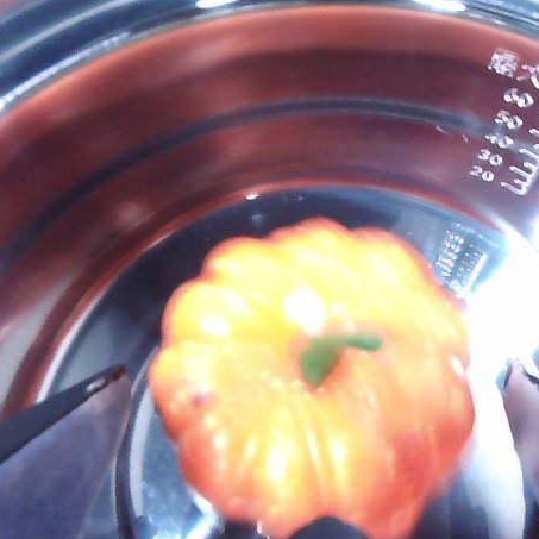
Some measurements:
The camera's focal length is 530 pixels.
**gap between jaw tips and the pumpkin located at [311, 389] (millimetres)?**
The gap is 20 mm.

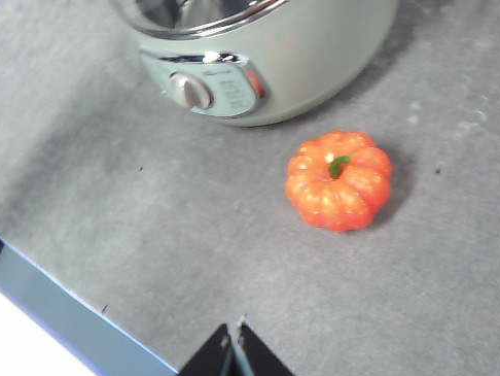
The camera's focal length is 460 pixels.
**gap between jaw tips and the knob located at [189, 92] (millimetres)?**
The gap is 307 mm.

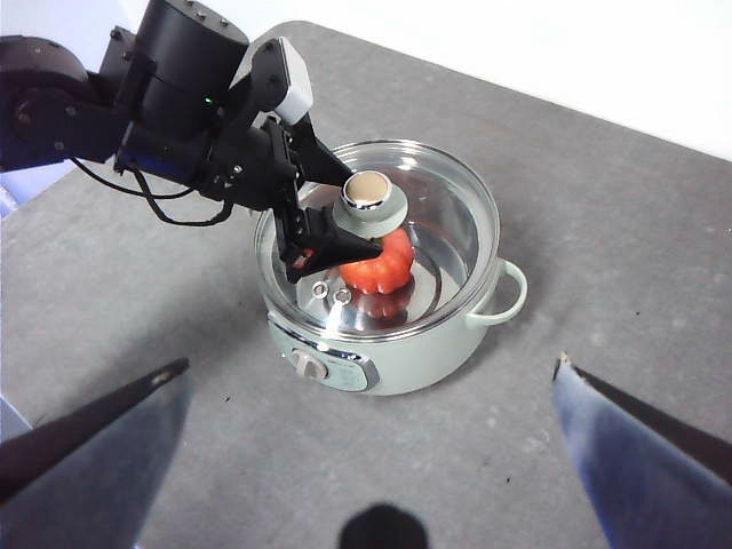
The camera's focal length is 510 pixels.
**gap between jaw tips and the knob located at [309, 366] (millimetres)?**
The gap is 349 mm.

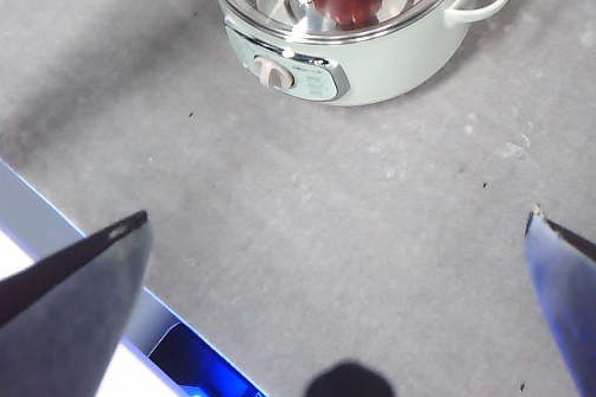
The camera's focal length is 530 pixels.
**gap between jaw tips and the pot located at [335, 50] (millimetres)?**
The gap is 295 mm.

